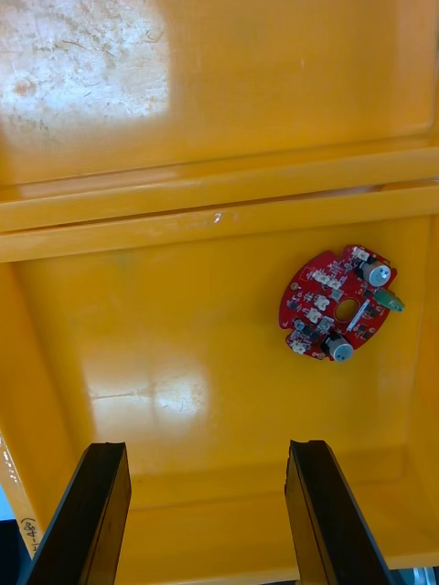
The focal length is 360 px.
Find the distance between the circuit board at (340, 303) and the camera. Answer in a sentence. Looking through the camera, the circuit board at (340, 303) is about 26.8 cm away.
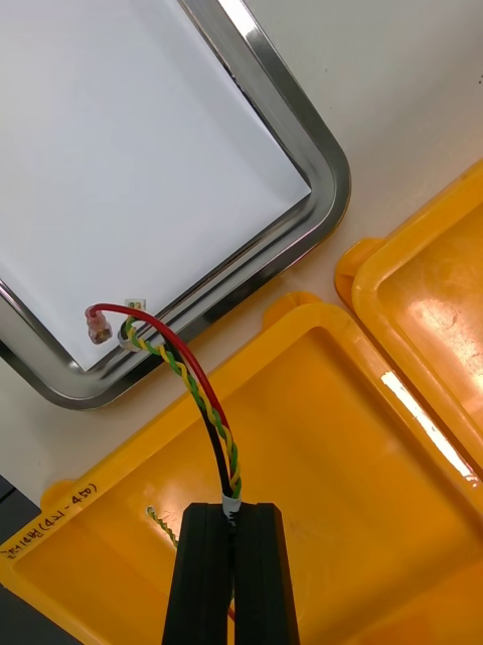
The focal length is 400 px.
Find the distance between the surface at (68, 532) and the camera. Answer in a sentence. Looking through the camera, the surface at (68, 532) is about 32.9 cm away.
